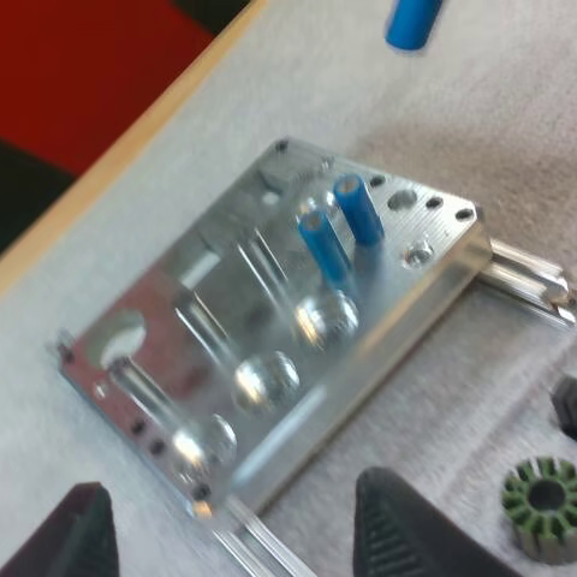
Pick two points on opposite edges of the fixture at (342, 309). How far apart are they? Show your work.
Actual span ~ 23.3 cm
Edge pixels: (166, 479), (459, 198)
Apparent span = sqrt((459 - 166)**2 + (479 - 198)**2) = 406 px
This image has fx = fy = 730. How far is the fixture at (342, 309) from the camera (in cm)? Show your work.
Depth = focal length * actual span / apparent span = 730 * 23.3 / 406 = 41.9 cm
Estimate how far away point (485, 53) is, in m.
0.575
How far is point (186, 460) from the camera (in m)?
0.402
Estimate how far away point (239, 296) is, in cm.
45.7
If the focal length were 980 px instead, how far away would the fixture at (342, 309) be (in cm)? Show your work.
Depth = focal length * actual span / apparent span = 980 * 23.3 / 406 = 56.2 cm
